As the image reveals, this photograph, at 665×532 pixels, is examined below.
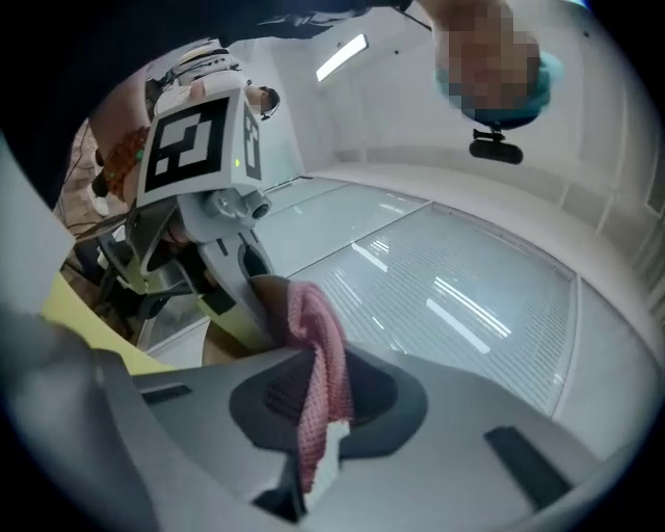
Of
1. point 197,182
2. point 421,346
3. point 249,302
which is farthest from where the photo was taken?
point 421,346

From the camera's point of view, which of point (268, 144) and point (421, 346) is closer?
point (421, 346)

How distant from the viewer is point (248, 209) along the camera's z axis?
11.5 cm

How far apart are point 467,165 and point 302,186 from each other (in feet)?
7.65

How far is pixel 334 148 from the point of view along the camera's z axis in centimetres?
325.0

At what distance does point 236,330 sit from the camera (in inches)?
3.81

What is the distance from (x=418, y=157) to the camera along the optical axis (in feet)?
6.13

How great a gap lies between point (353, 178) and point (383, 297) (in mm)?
1907

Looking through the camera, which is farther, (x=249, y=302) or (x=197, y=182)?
(x=249, y=302)

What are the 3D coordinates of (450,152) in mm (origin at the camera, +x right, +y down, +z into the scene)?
(1489, -1405, 1459)

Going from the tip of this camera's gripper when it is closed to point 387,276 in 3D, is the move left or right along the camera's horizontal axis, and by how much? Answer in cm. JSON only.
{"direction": "right", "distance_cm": 23.3}

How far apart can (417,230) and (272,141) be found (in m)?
3.65

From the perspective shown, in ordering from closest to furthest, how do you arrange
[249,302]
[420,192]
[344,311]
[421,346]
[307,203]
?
[249,302] < [421,346] < [344,311] < [420,192] < [307,203]

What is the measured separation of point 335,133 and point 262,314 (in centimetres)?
407.2

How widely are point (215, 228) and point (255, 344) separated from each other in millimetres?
87

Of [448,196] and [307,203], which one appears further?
[307,203]

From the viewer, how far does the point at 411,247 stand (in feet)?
2.39

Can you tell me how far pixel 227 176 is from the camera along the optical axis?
66mm

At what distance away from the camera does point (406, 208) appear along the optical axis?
1.04m

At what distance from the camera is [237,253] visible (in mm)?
105

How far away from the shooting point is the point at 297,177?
3465 mm

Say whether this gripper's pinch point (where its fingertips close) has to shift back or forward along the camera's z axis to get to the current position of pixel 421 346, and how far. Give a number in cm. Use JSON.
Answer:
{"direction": "forward", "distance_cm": 29.3}

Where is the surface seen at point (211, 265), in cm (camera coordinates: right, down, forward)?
(-7.2, 0.1, 8.0)

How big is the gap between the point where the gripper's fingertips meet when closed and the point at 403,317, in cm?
46.8

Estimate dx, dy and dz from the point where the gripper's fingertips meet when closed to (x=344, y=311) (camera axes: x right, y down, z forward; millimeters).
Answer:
(50, 123, 453)

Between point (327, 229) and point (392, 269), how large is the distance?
542mm

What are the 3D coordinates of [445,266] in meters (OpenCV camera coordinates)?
(0.486, 0.014, 0.594)
